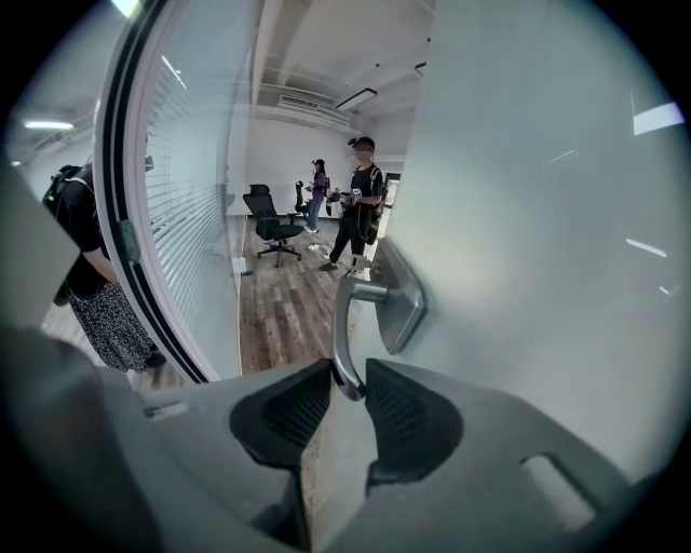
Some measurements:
In the real scene, the handle at pixel (343, 335) and the office chair at pixel (271, 225) are separated by 7.8 feet, point to point.
Point (219, 160) is at a depth of 2.8 feet.
The real-world distance between point (204, 223) and point (279, 270) is approximately 5.0 feet.
From the camera's viewpoint, the farther of the office chair at pixel (271, 225) and the handle at pixel (343, 335) is the office chair.
